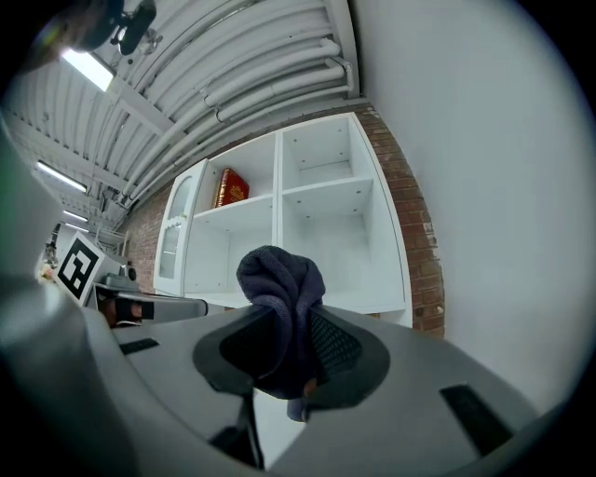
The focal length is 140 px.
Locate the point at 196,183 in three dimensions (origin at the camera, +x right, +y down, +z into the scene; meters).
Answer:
(-0.460, -0.241, 0.548)

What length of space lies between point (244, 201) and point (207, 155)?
1392mm

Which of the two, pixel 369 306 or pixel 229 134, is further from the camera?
pixel 229 134

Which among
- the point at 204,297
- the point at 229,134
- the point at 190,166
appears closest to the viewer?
the point at 204,297

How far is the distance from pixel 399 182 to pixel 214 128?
1.504m

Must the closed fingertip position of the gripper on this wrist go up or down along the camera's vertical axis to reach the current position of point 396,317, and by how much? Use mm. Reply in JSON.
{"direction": "down", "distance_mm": 157}

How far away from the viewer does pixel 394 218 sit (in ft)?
0.959

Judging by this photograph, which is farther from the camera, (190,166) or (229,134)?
(190,166)

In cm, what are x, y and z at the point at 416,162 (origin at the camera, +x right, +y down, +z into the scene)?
(59.9, -36.8, 52.7)

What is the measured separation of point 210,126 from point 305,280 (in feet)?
4.800

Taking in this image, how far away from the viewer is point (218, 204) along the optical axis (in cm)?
59.3

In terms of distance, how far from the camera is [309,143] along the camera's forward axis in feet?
1.775

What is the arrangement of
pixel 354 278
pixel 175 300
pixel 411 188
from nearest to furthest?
pixel 175 300, pixel 354 278, pixel 411 188

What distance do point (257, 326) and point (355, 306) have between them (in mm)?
264

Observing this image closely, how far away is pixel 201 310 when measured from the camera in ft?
0.466

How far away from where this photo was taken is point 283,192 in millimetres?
400

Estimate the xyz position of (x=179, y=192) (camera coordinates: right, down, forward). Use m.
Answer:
(-0.645, -0.241, 0.622)

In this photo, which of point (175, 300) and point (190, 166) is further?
point (190, 166)

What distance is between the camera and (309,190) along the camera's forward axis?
0.385 meters

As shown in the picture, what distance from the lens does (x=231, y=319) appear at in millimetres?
72

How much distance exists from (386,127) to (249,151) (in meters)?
0.890

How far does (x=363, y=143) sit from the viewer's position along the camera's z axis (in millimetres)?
370

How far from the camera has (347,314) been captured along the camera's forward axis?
0.085 m

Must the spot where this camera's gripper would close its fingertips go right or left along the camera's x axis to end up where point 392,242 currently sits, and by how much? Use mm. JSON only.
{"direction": "right", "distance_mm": 224}

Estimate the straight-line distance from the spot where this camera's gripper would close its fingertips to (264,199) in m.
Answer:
0.372

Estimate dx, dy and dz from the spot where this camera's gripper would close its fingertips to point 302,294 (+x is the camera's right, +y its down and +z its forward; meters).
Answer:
(0.011, -0.006, 0.002)

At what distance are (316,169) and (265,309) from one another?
2.357ft
